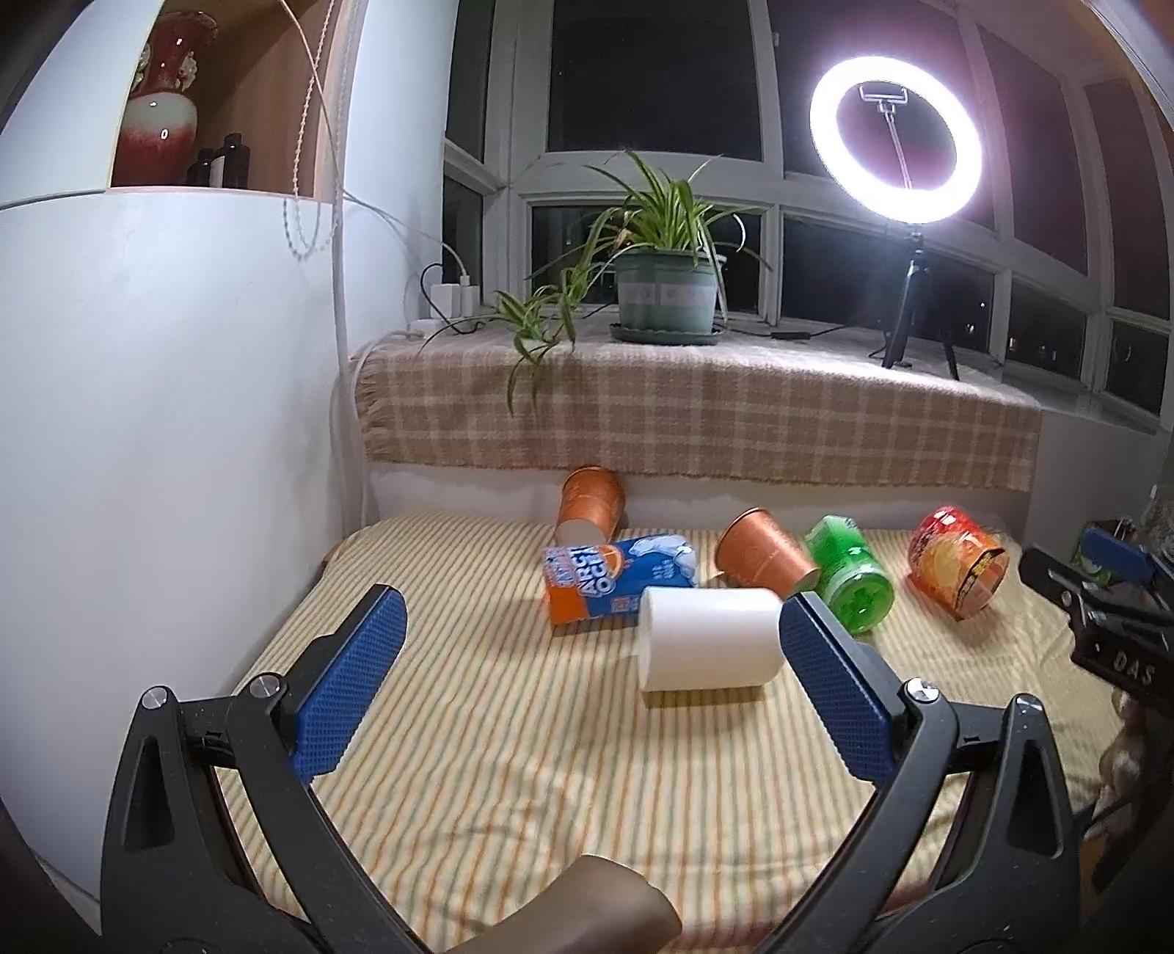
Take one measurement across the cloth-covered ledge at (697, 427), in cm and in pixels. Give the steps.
Actual size ≈ 13.9 cm
Opposite edges: (695, 476), (702, 347)
Size in the image = √((702 − 695)² + (476 − 347)²) = 129 px
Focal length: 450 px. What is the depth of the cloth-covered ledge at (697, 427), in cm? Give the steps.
Distance = focal length × actual size / size in the image = 450 × 13.9 / 129 = 48.5 cm
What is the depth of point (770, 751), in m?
0.230
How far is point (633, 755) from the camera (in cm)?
23.7
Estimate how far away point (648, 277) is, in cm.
50.7
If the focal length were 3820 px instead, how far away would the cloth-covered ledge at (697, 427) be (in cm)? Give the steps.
Distance = focal length × actual size / size in the image = 3820 × 13.9 / 129 = 411.6 cm
